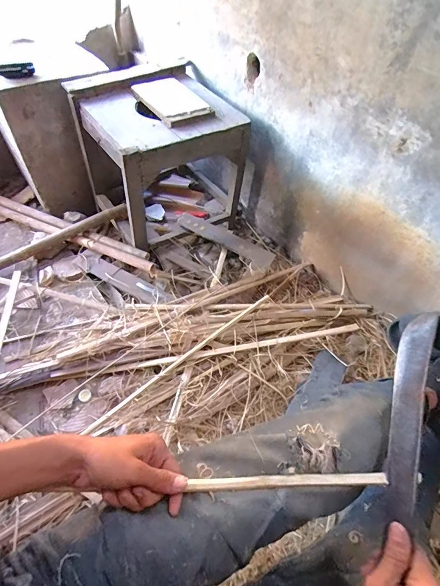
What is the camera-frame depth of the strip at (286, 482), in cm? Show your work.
Edges: (186, 485), (386, 478)
True span parallel to the image plane ≈ 23.6 cm
Apparent span = √((386 - 186)² + (485 - 478)²) = 200 px
Focal length ≈ 340 px
Depth = focal length × true span / apparent span = 340 × 23.6 / 200 = 40.1 cm
